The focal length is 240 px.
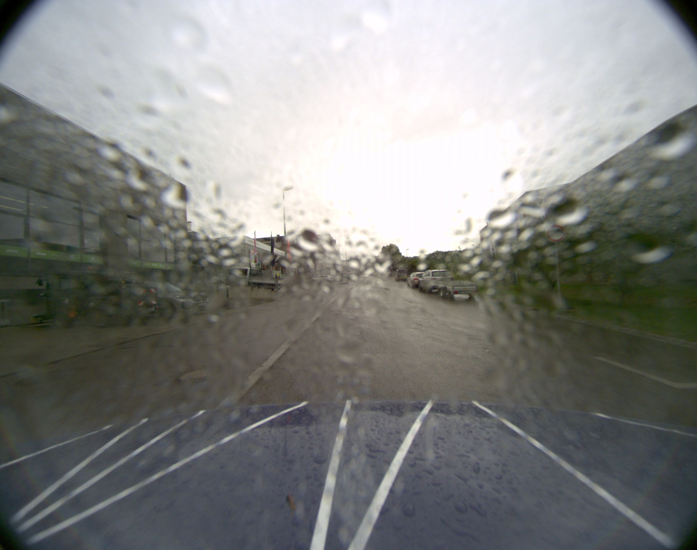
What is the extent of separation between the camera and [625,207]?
26.6 feet

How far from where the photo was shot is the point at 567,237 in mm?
9644

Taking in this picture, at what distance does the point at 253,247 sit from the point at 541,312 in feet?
93.6

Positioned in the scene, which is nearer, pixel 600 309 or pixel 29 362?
pixel 29 362

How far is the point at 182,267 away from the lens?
57.2 ft

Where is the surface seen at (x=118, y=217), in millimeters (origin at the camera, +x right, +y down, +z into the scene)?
(-12448, -3240, 13144)

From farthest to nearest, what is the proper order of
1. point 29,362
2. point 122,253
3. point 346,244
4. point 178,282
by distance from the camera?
point 346,244, point 178,282, point 122,253, point 29,362

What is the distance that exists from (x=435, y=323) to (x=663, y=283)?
1395 cm

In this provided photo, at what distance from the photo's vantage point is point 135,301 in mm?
8326

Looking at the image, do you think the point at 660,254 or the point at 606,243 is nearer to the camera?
the point at 660,254

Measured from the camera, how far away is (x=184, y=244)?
58.0 ft

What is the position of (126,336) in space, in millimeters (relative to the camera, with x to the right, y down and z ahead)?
(-7025, 1832, 7703)

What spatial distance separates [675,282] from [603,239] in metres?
8.39

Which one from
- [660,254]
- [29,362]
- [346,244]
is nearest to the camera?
[29,362]

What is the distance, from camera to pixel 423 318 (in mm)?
8826

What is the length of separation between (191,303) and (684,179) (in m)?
22.6

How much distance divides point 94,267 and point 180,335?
899 centimetres

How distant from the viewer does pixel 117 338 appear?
7.40 metres

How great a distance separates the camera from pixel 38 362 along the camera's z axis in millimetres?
5356

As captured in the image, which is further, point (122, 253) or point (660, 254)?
point (122, 253)

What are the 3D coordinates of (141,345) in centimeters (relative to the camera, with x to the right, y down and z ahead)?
(-551, 179, 646)

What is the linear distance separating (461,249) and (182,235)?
2088cm

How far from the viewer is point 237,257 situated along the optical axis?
2805 centimetres
